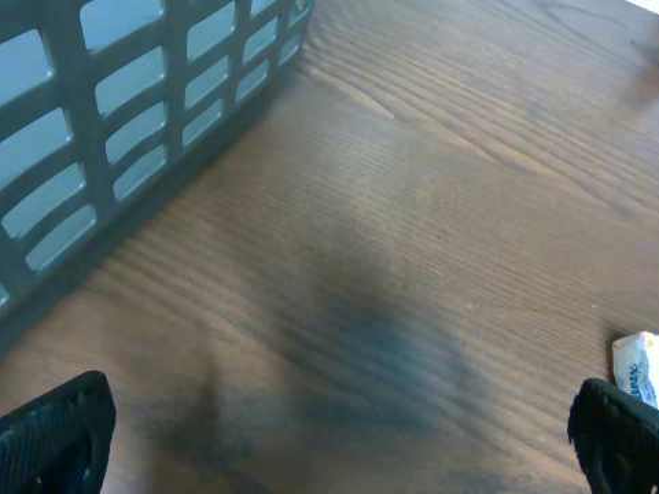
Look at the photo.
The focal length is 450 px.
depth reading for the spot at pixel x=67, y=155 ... 12.9 cm
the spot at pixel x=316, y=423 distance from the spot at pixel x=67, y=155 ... 13.1 cm
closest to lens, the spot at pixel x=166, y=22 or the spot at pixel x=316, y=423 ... the spot at pixel x=166, y=22
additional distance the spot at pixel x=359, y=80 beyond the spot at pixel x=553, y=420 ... 10.1 cm
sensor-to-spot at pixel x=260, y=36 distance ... 19.8 cm
